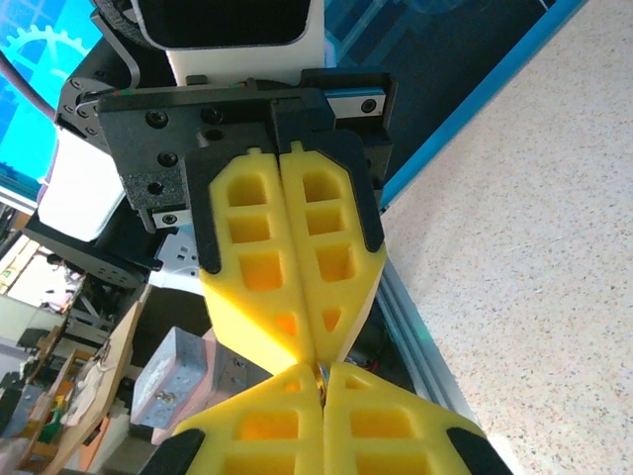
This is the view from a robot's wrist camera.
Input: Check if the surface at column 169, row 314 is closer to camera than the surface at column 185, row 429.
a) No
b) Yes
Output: a) No
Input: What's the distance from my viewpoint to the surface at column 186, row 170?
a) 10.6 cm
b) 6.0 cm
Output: a) 10.6 cm
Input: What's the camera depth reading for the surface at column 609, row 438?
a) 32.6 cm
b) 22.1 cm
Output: a) 32.6 cm
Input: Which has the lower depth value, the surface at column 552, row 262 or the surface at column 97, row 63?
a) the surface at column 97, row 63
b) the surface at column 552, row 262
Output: a) the surface at column 97, row 63
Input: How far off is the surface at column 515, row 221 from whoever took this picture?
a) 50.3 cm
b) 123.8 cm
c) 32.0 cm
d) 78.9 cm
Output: a) 50.3 cm
